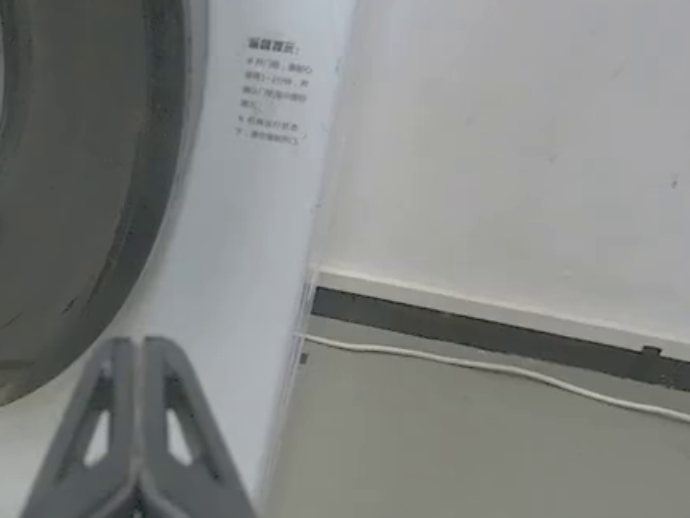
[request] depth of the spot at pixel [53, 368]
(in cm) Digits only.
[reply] 39.2
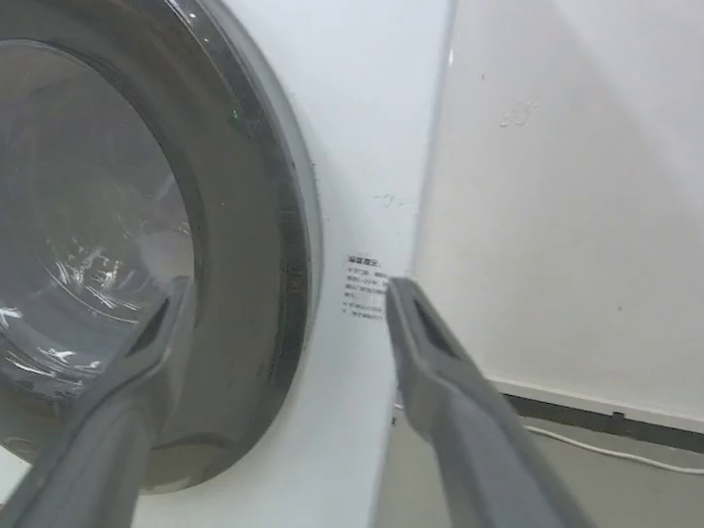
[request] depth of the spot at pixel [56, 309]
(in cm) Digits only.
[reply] 45.7
